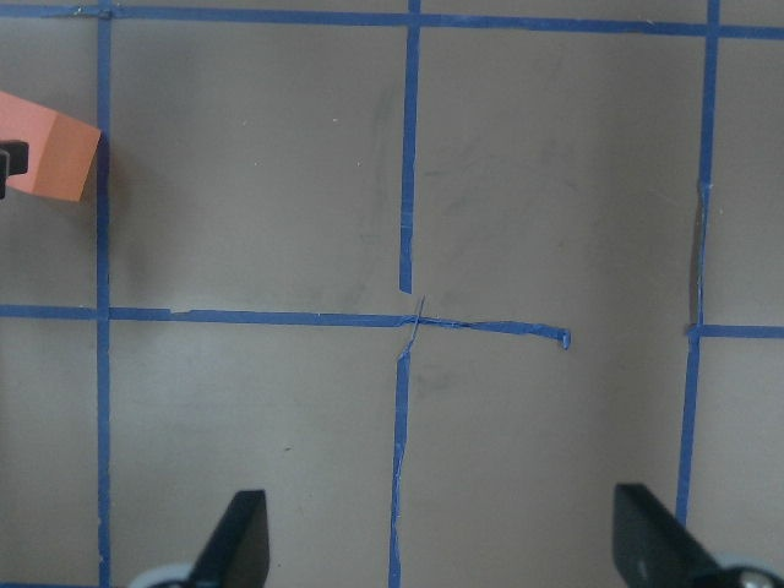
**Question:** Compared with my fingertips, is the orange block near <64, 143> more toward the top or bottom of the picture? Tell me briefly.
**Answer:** The orange block near <64, 143> is nearer the top of the picture than the fingertips.

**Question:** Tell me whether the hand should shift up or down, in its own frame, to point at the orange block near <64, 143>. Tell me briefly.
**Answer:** Move the gripper up.

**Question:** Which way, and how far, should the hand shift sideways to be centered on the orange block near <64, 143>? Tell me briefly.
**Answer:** It's 252 mm left.

